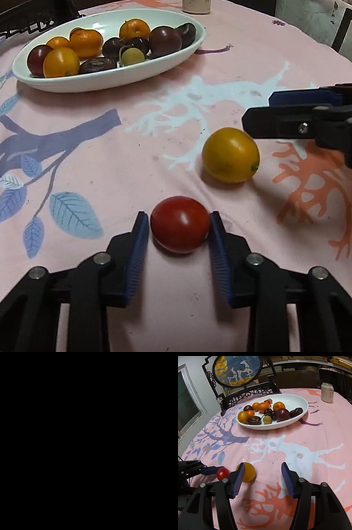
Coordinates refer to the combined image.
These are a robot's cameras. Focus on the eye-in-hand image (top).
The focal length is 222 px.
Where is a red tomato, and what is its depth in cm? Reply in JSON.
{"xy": [180, 224], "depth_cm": 10.4}
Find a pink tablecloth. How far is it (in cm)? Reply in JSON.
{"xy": [141, 134], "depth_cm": 17.3}
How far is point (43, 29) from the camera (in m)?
0.352
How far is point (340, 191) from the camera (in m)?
0.140
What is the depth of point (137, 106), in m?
0.193
